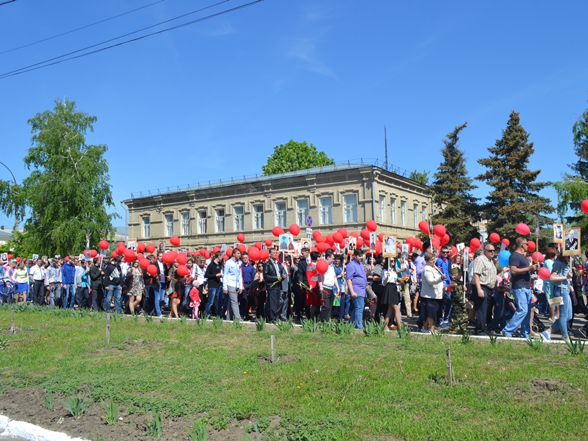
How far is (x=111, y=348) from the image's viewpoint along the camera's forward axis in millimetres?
9812

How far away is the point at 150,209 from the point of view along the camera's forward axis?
178 feet

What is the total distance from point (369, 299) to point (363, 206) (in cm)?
2795

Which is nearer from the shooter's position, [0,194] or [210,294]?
[210,294]

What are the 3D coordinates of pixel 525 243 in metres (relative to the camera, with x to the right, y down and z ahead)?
(4.51, 0.45, 10.08)

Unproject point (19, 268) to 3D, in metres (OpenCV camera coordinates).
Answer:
(-10.89, 1.92, 20.71)

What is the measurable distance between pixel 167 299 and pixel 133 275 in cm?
234

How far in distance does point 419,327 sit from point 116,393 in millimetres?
6935

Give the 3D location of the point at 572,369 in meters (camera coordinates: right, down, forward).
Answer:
(3.72, 1.98, 6.89)

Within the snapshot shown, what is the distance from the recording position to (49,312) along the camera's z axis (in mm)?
15095

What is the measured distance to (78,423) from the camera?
622 centimetres

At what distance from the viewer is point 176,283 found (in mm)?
15297

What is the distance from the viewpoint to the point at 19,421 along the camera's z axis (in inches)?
253

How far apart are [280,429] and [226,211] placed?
1698 inches

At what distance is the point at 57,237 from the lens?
144ft

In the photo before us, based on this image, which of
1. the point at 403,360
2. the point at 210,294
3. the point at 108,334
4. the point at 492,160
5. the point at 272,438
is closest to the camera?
the point at 272,438

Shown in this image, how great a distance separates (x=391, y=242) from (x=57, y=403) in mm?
11516

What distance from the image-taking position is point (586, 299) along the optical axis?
45.3 feet

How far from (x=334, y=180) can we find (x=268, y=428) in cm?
3698

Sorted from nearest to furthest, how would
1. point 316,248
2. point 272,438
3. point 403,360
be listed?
1. point 272,438
2. point 403,360
3. point 316,248

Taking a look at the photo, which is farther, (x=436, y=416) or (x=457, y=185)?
(x=457, y=185)

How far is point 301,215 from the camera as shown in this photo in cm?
4375

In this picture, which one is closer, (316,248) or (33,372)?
(33,372)
